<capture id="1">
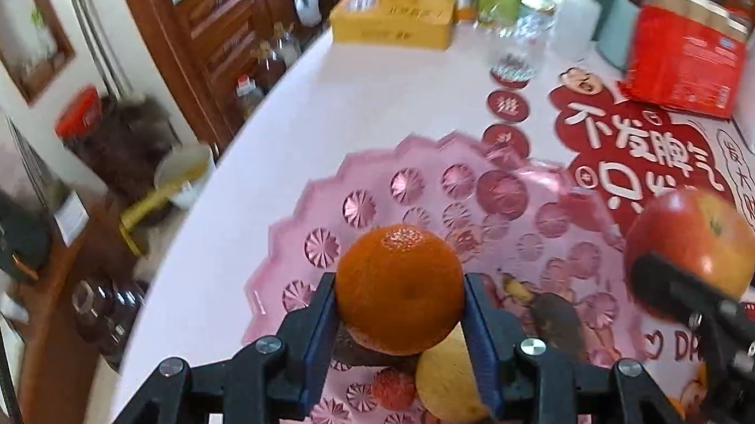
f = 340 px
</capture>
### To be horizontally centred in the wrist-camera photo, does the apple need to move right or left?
Left

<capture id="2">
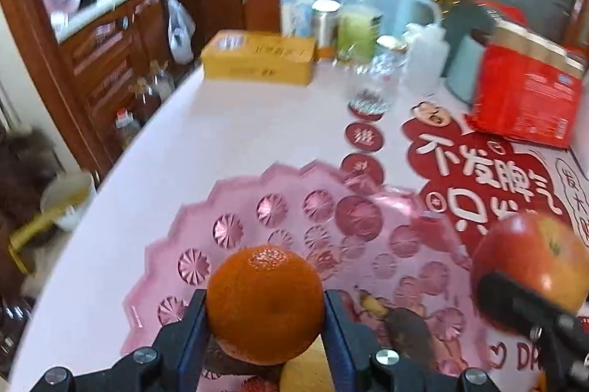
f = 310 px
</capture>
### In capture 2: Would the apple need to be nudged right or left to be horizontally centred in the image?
Left

